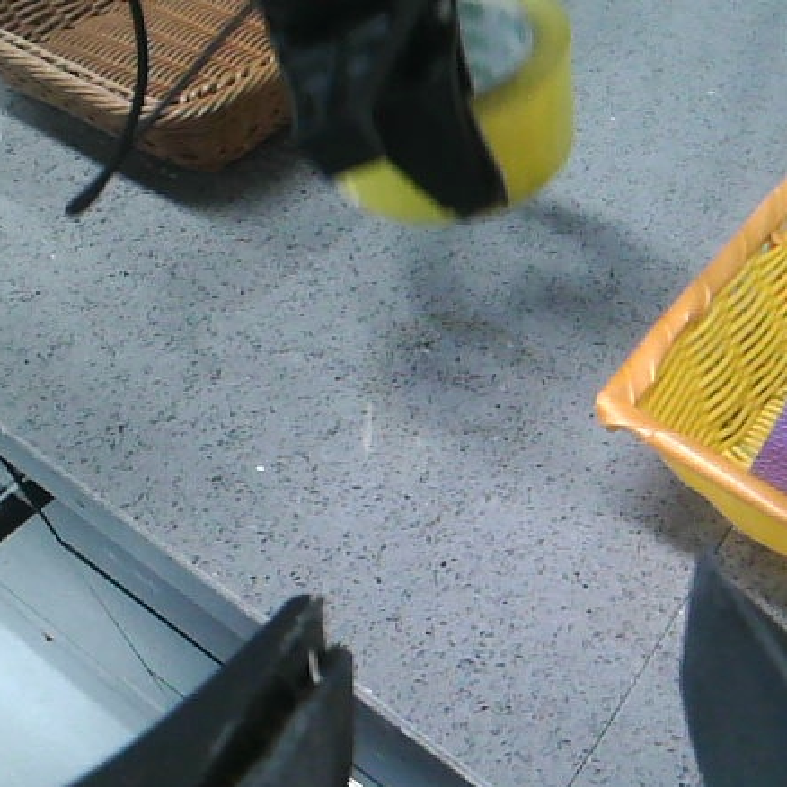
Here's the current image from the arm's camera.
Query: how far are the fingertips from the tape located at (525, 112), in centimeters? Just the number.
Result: 26.1
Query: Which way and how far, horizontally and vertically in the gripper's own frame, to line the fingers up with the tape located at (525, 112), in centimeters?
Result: right by 0.7; up by 5.9
